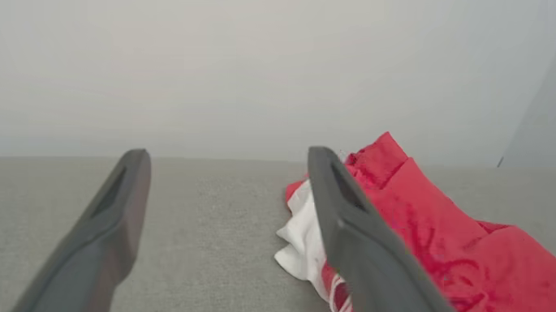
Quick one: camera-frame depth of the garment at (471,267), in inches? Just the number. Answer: 12.2
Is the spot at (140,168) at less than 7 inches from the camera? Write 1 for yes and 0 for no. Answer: 1
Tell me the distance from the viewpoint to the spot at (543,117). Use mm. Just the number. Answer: 825
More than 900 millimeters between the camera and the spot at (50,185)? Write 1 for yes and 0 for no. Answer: 0
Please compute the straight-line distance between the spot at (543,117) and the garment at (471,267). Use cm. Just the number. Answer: 66.2
